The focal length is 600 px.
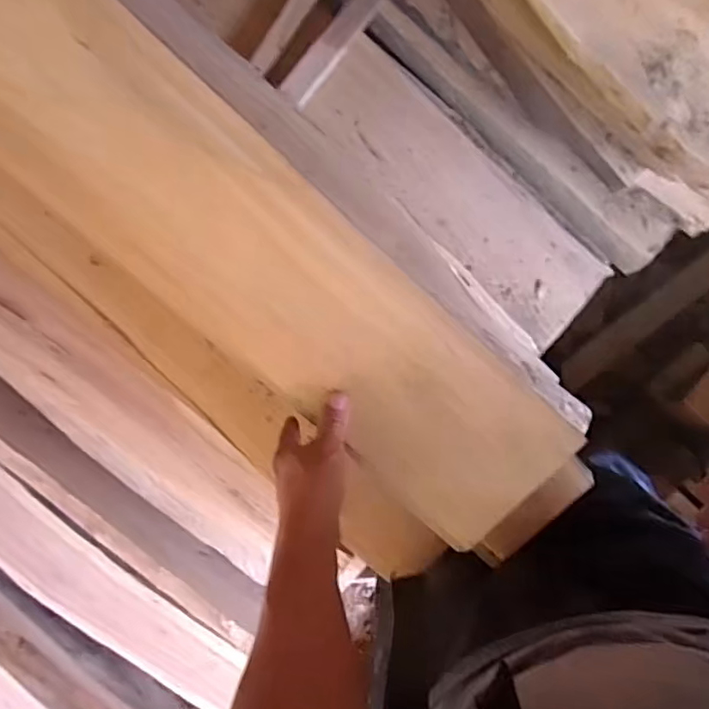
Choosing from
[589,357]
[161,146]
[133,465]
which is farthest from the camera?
[589,357]

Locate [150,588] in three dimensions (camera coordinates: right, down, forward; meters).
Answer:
(-0.345, 0.397, 1.020)

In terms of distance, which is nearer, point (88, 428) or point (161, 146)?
point (161, 146)

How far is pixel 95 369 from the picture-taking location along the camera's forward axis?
3.384ft

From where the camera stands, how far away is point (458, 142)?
30.75 inches

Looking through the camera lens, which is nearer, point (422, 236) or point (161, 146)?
point (161, 146)

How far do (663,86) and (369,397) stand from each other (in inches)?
15.06

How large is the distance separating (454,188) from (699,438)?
0.651 meters

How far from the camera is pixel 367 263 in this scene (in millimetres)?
557

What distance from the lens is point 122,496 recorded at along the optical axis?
3.352 feet

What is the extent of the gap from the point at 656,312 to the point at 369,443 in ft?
2.881

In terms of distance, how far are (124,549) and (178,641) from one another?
18.5cm

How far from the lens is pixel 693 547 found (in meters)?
0.555

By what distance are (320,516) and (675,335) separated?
1.099 meters

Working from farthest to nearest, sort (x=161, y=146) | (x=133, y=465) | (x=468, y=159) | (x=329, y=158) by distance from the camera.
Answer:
(x=133, y=465) > (x=468, y=159) > (x=329, y=158) > (x=161, y=146)

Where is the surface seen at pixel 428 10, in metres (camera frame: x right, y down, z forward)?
(0.088, -0.406, 0.722)

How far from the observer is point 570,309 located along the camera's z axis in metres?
0.811

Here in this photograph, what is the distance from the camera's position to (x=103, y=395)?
3.384 ft

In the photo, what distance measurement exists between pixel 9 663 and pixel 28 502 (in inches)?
12.09

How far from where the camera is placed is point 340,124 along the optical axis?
2.634 feet

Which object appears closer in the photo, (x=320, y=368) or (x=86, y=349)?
(x=320, y=368)

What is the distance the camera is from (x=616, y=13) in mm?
537

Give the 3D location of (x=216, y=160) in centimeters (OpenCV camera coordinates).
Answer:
(-12.5, -17.6, 55.2)
